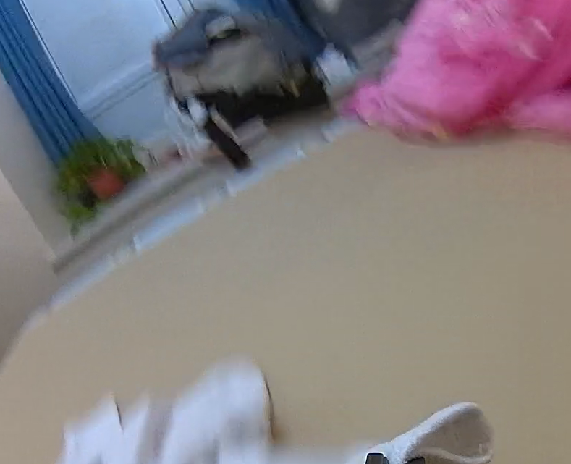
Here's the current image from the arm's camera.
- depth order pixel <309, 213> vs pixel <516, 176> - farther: Pixel <309, 213>
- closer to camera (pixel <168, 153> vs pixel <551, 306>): Pixel <551, 306>
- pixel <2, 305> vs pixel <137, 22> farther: Pixel <137, 22>
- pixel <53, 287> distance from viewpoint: 2.1 meters
